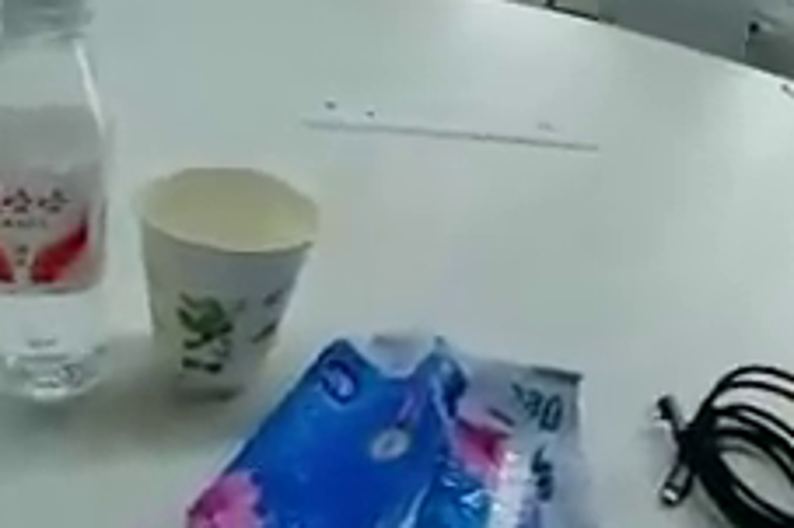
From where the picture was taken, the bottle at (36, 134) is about 21 centimetres away.
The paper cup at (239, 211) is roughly 6 centimetres across.
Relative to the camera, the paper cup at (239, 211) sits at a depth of 30 centimetres.
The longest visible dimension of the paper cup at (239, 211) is 10 centimetres.
